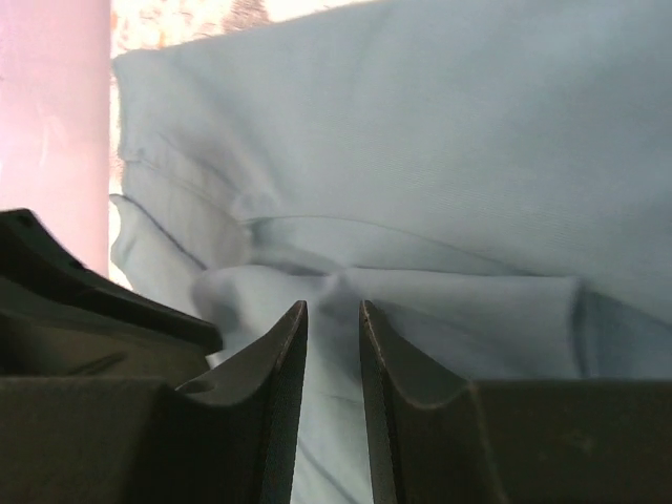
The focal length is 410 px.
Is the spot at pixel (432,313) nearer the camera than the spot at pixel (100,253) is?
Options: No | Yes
Yes
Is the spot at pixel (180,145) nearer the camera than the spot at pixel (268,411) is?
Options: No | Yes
No
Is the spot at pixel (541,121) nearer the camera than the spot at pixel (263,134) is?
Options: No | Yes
Yes
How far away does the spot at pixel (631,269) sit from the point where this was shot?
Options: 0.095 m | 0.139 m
0.095 m
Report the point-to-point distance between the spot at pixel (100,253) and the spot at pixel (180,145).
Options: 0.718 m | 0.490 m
0.490 m
